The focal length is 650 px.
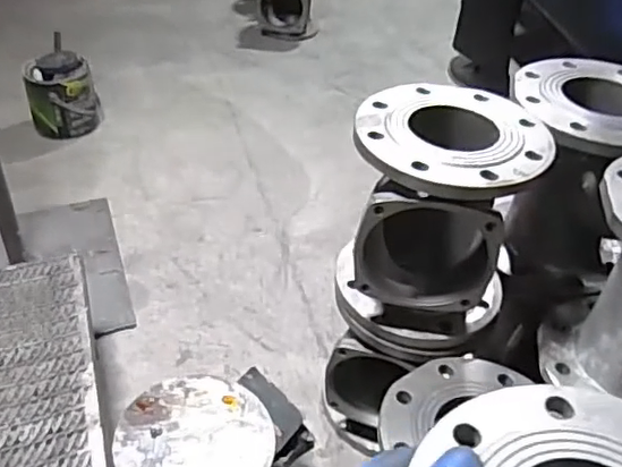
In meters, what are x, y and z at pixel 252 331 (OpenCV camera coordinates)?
(-0.104, 0.172, 1.146)

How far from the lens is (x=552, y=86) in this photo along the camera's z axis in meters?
0.834

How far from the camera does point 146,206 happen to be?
1376 millimetres

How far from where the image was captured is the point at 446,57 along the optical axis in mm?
1960

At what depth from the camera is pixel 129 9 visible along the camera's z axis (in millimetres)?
2159

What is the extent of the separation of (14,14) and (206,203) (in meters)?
1.298

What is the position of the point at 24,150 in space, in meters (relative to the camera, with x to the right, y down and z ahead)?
(-0.684, -0.199, 1.522)

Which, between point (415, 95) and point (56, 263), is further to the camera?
point (56, 263)

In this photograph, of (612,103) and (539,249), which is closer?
(612,103)

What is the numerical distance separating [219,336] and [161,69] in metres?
1.020

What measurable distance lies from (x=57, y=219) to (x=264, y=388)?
0.692 metres

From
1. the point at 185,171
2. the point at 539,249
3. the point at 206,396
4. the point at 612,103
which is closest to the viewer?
the point at 206,396

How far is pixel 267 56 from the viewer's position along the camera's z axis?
1.984 m

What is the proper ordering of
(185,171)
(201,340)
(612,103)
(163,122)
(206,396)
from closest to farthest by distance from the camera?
(206,396), (612,103), (201,340), (185,171), (163,122)

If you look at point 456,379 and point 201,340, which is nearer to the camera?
point 456,379

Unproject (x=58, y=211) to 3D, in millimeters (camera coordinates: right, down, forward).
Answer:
(-524, -46, 1327)

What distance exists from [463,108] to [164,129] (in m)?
1.019

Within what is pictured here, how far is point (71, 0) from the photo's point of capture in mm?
2233

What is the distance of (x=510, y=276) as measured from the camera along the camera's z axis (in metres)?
0.933

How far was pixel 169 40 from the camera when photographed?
2005 mm

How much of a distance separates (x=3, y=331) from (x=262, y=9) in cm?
145.4

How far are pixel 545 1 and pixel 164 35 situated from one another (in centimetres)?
112.6

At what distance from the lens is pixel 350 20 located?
218.7 cm
